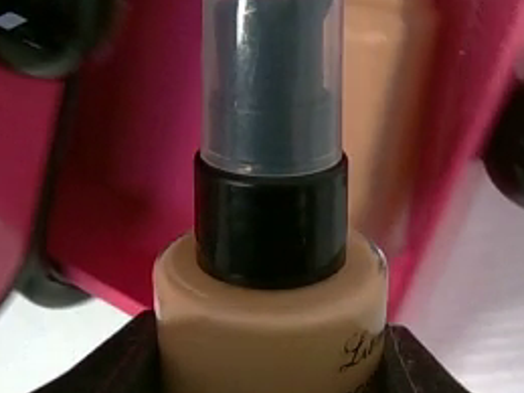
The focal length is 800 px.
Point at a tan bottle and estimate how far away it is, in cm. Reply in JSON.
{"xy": [272, 296], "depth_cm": 11.4}
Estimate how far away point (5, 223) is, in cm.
18.5
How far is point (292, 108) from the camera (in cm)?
10.4
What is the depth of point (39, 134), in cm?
17.9
